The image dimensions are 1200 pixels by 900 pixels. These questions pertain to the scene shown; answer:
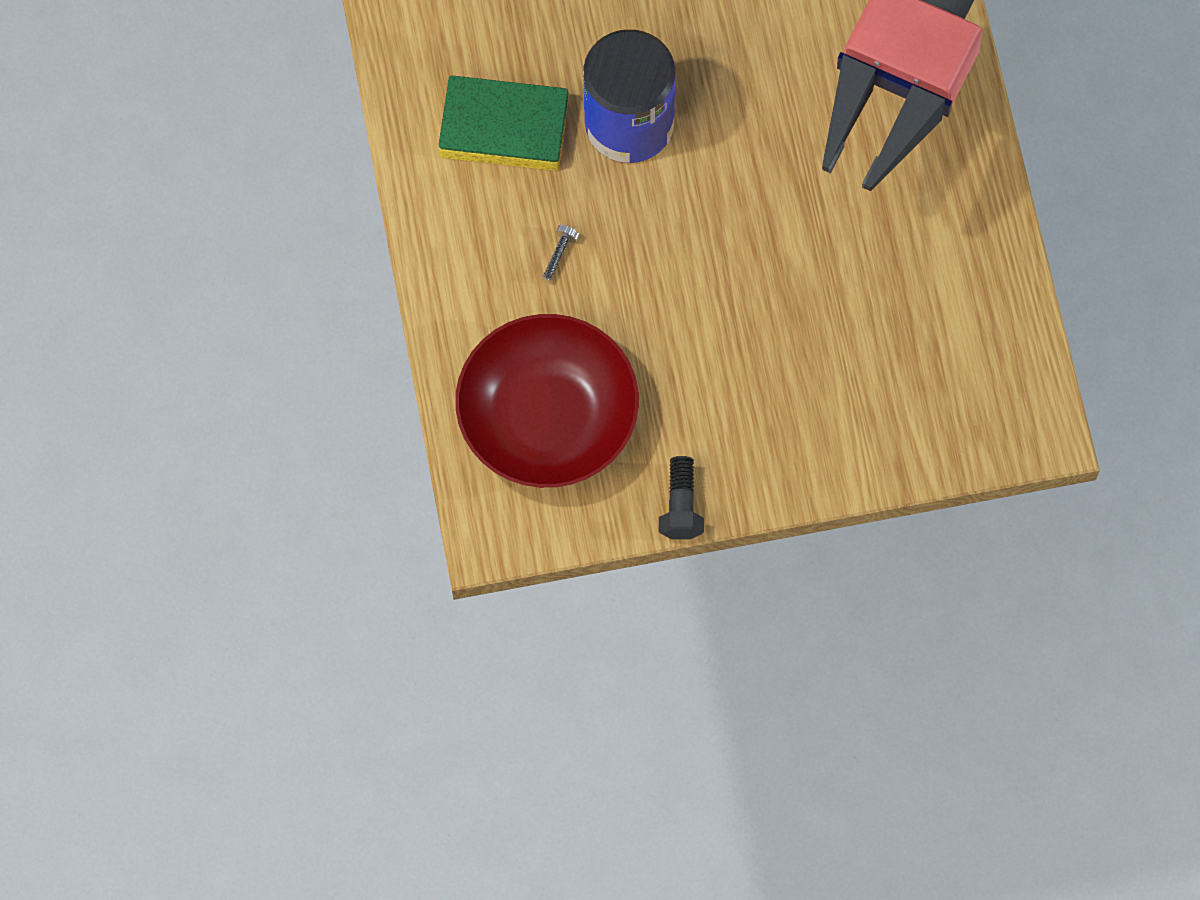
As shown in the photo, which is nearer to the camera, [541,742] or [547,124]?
[547,124]

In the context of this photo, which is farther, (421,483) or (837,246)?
(421,483)

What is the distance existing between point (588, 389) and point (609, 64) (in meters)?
0.26

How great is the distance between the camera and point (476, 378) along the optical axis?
288.4 centimetres

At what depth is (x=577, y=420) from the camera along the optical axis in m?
2.89

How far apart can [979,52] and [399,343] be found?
958 millimetres

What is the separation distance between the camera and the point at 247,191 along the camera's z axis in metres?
3.82

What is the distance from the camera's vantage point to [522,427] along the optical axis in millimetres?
2890

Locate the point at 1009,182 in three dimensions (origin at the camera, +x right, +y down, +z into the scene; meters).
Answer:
(0.337, -0.220, 2.957)

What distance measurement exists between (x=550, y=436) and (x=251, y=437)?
0.90 m

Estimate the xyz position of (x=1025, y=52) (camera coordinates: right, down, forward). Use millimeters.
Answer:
(458, -427, 3858)

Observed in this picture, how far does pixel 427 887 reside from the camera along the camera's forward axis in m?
3.58

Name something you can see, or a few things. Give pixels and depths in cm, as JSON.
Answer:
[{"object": "can", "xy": [629, 95], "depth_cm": 286.4}, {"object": "sponge", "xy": [503, 123], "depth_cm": 294.9}]

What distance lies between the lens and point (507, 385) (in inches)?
114.21

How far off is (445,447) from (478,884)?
2.689 feet

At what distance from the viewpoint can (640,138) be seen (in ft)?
9.56

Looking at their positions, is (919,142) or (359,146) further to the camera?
(359,146)

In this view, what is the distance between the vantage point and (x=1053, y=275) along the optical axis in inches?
148.78
